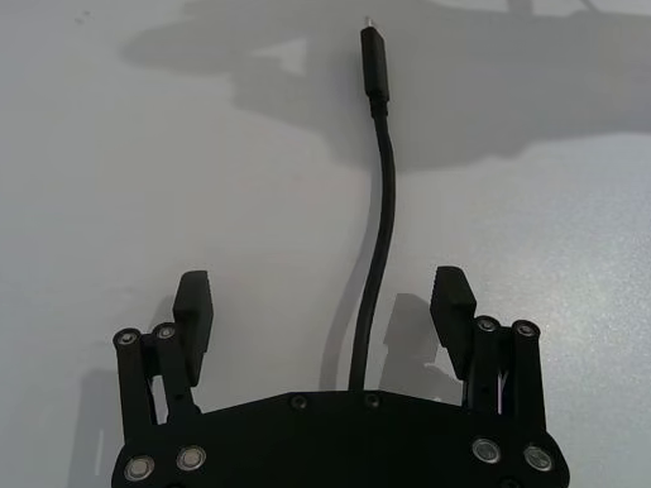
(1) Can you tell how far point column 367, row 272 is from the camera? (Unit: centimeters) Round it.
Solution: 20cm
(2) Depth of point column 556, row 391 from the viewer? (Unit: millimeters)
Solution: 182mm
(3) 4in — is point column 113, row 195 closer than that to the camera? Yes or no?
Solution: no
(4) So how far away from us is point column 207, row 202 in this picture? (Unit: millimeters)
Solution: 202mm
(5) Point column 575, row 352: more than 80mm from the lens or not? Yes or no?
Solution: yes
